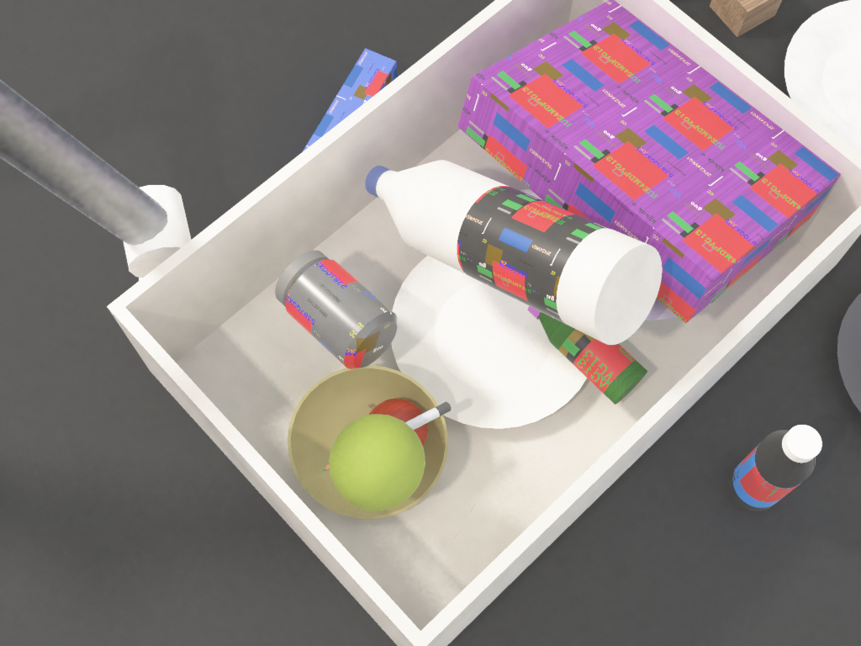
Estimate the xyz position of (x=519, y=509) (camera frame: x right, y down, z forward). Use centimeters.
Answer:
(8.6, 18.0, 109.7)

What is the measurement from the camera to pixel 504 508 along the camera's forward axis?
3.601 ft

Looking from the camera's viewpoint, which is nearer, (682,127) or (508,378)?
(682,127)

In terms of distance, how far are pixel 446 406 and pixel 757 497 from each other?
0.303 m

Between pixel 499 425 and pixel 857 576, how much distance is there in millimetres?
367

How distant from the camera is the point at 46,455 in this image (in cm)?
111.8

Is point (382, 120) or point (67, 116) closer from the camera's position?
point (382, 120)

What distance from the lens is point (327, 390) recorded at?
3.529 feet

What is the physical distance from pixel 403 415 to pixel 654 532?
0.271 metres

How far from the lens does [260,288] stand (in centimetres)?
117.3

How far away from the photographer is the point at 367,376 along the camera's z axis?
1074 mm

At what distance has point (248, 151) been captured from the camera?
49.08 inches

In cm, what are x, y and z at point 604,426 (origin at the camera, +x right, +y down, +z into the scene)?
(17.2, 10.3, 112.9)

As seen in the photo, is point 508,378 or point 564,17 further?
point 564,17

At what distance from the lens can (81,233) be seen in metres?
1.209

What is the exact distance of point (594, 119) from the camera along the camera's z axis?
1052 mm

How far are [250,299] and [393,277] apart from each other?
0.149 meters

